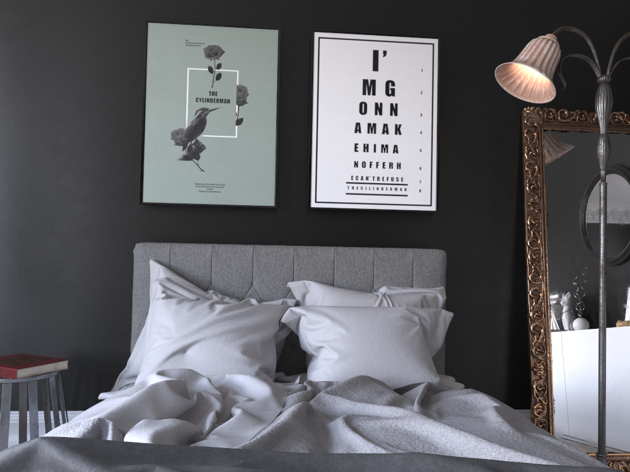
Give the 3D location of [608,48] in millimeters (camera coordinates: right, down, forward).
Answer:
(1865, -1258, 3462)

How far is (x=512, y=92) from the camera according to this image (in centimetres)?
286

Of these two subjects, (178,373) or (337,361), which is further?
(337,361)

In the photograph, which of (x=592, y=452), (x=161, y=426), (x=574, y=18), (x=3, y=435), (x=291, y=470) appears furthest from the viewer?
(x=574, y=18)

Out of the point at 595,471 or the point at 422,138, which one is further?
the point at 422,138

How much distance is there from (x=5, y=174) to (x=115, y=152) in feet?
2.06

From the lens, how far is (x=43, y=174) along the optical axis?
10.3ft

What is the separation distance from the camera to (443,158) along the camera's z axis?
3351 millimetres

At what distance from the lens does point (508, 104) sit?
3.40 meters

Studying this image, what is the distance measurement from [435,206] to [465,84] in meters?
0.79

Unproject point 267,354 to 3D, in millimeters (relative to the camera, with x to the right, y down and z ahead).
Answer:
(-226, 518, 2614)

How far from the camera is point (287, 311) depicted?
2754 mm

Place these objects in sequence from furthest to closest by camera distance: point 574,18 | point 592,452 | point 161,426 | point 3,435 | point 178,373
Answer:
point 574,18
point 592,452
point 3,435
point 178,373
point 161,426

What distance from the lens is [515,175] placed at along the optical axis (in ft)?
11.1

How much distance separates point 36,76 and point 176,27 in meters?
0.85

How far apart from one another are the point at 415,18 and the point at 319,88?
2.49 ft

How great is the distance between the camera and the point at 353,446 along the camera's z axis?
5.04 feet

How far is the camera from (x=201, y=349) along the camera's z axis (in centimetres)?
244

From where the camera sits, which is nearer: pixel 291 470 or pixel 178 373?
pixel 291 470

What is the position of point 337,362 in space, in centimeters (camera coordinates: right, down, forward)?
(10, 52, 246)

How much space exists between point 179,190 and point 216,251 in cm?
44

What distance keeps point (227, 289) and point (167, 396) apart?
139 centimetres

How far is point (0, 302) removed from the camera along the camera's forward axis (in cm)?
311
